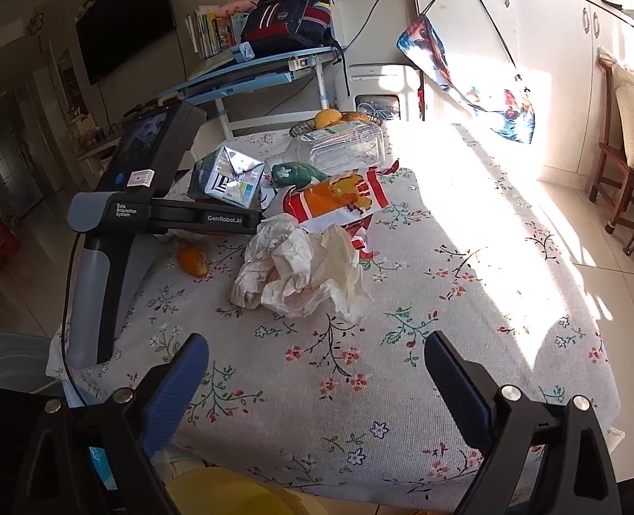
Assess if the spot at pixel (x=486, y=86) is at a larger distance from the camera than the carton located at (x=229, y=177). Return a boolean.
true

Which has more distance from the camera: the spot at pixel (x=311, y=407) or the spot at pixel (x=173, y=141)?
spot at pixel (x=173, y=141)

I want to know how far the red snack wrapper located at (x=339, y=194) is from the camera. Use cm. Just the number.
21.4

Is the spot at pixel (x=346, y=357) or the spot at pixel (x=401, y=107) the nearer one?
spot at pixel (x=346, y=357)

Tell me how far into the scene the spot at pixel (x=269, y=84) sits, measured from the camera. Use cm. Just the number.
90.4

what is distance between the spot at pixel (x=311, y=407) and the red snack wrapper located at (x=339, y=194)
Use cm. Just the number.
15.2

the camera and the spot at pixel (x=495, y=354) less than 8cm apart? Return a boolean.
false

